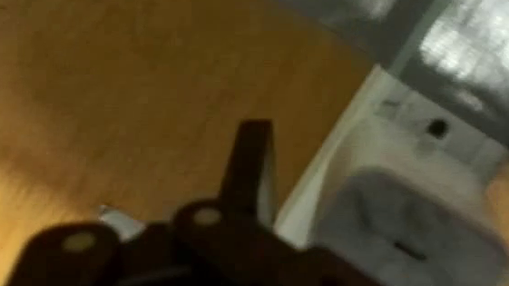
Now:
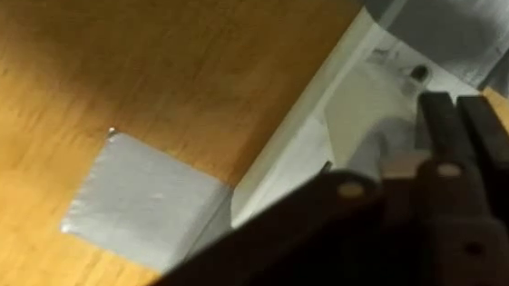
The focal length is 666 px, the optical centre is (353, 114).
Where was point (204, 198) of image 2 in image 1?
out of view
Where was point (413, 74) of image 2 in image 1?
[430, 130]
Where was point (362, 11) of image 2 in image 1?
[376, 65]
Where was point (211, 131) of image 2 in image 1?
hidden
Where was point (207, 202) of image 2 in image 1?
out of view
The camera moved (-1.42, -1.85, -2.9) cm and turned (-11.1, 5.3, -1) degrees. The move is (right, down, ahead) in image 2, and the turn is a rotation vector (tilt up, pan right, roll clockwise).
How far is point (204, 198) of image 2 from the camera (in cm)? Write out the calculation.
Match in image 1: out of view, so can't triangulate
Depth by eye ≈ 25.4 cm
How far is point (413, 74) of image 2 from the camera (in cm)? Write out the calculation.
Match in image 1: (430, 130)
Lens distortion: small
Without the rotation = (430, 130) rotated by (11.1, -5.3, 1) degrees = (369, 1)
Parallax in y = 1 - 74 = -73 px
Pixels from centre = 1 - 114 = -113 px
Depth = (focal length * move down - pixels from centre * move ahead) / parallax = (666 * (-1.85) - (-113) * (-2.9)) / (-73) = (-1232.1 - 327.7) / (-73) = -1559.8 / (-73) = 21.4 cm
